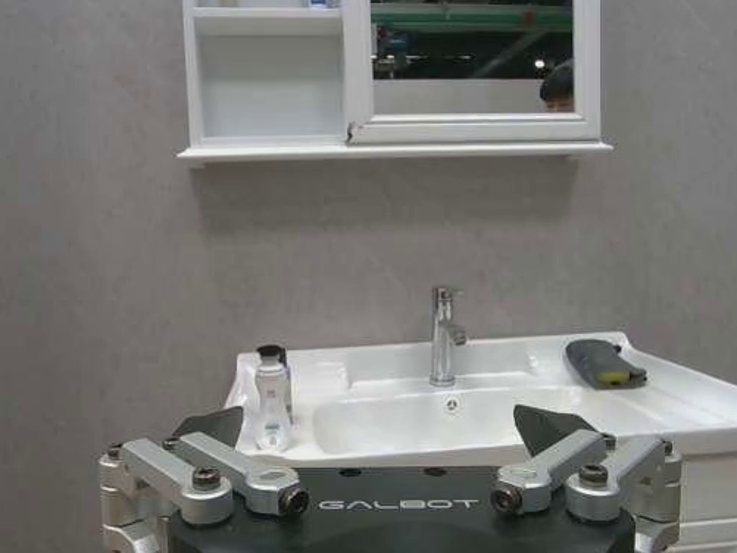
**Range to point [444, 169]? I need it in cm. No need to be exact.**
Around 116 centimeters.

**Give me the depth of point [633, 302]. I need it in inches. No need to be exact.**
Around 49 inches.

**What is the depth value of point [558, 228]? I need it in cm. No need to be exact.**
Around 121 centimeters.

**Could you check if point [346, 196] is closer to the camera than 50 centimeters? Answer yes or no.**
No.

